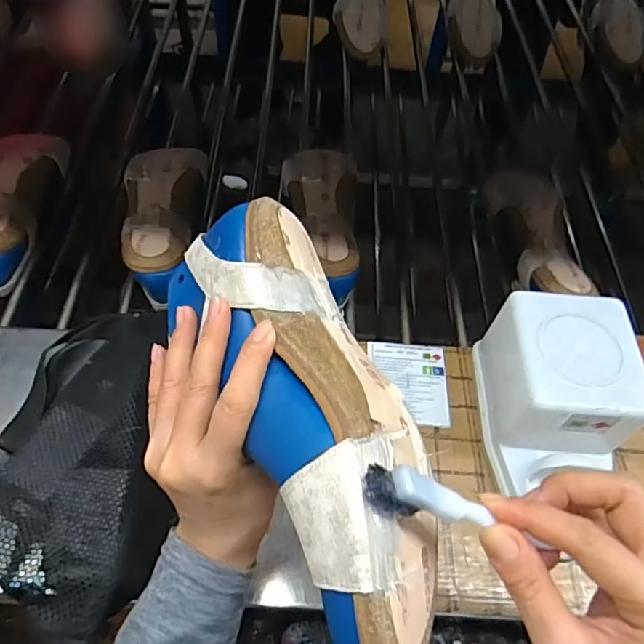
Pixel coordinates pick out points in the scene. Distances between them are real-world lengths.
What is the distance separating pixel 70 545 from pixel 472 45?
3.078 ft

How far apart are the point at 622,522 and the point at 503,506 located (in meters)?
0.052

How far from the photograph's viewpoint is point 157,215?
0.607 meters

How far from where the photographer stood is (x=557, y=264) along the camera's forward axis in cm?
59.4

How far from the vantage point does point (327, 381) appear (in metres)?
0.247

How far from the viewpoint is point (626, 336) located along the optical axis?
0.429m

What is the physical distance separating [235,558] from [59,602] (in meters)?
0.130

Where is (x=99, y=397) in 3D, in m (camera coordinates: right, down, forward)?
(-0.178, 0.060, 0.417)

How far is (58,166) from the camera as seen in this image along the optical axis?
67.9 centimetres

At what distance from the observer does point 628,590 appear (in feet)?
0.697

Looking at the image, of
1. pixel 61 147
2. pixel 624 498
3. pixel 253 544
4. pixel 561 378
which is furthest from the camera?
pixel 61 147

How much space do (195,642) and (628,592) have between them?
21.6 centimetres

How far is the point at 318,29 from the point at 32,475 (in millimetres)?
1150

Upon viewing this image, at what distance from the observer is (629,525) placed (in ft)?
0.767

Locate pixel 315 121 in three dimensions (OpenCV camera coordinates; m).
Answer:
(-0.016, -0.485, 1.275)

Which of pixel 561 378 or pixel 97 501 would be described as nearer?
pixel 97 501

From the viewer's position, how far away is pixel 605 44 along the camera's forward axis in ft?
3.055

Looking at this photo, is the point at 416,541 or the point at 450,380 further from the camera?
the point at 450,380

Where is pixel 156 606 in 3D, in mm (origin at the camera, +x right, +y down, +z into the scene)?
(-92, 158, 295)

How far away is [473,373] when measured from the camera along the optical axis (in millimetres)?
516

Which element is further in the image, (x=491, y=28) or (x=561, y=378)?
(x=491, y=28)

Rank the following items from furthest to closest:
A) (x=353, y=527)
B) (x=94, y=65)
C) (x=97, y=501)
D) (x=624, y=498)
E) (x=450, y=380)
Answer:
(x=94, y=65), (x=450, y=380), (x=97, y=501), (x=624, y=498), (x=353, y=527)

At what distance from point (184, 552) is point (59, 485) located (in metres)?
0.130
